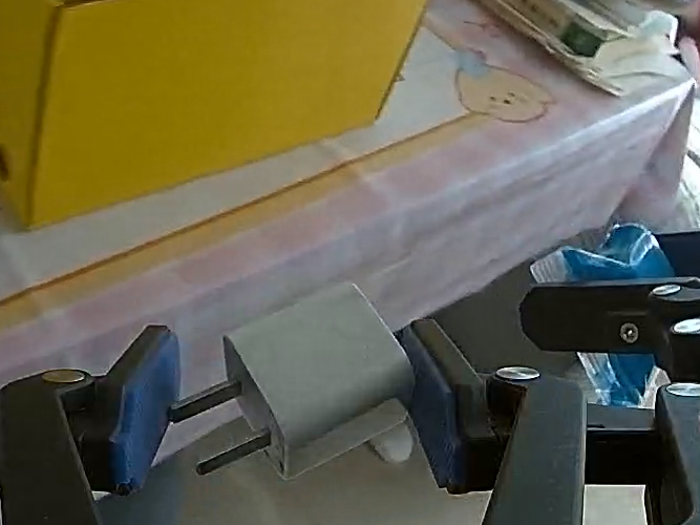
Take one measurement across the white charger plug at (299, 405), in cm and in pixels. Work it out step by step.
Actual size ≈ 2.8 cm
Edge pixels: (258, 319), (326, 461)
Apparent size = √((326 - 258)² + (461 - 319)²) = 157 px
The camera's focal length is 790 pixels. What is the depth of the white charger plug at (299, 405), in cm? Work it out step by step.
Distance from the camera = focal length × actual size / apparent size = 790 × 2.8 / 157 = 14.1 cm
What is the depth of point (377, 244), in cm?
43.6
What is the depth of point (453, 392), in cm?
10.5
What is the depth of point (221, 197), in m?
0.400
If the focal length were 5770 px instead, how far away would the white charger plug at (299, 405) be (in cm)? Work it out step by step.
Distance from the camera = focal length × actual size / apparent size = 5770 × 2.8 / 157 = 102.9 cm
